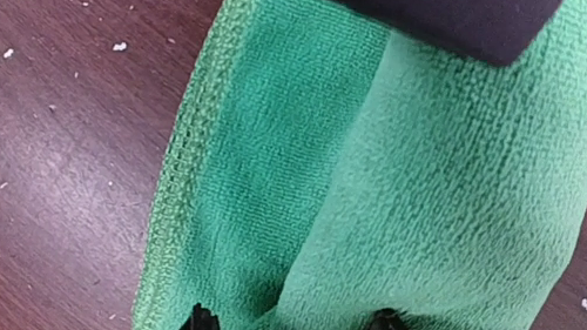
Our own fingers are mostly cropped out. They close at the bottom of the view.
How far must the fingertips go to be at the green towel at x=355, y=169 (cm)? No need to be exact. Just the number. 5
